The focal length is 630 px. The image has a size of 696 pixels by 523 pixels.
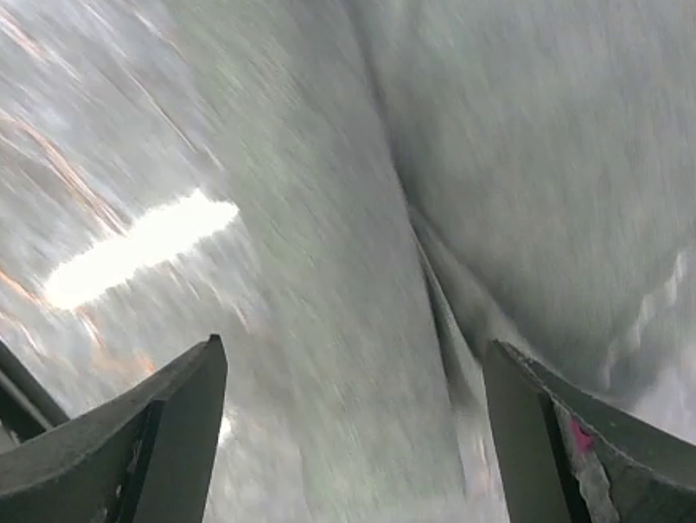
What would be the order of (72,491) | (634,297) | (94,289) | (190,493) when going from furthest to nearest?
(634,297), (94,289), (190,493), (72,491)

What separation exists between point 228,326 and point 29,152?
92mm

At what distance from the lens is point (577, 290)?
252 millimetres

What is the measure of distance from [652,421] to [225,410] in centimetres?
19.4

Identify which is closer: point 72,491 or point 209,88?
point 72,491

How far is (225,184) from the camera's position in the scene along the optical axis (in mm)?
221

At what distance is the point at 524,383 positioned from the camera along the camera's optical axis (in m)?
0.113

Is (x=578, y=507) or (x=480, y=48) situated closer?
(x=578, y=507)

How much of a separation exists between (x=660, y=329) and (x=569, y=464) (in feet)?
0.661

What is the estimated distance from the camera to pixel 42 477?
73 millimetres

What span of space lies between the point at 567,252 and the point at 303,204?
0.350 feet

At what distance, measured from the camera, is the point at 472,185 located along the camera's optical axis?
23.0 centimetres

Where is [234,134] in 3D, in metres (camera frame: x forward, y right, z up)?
(0.215, -0.039, 0.043)

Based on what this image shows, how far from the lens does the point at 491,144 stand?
8.82 inches

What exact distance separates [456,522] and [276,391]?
0.116 metres

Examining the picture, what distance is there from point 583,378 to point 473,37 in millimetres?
153

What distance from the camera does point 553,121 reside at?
22.3cm

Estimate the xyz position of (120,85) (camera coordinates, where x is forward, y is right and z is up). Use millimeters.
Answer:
(205, -74, 58)

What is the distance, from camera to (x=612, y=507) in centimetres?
7.4

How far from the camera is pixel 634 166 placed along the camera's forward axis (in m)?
0.233

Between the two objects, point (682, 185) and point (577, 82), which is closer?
point (577, 82)

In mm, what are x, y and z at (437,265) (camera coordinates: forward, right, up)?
(240, 34, -2)

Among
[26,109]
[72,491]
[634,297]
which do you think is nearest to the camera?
[72,491]
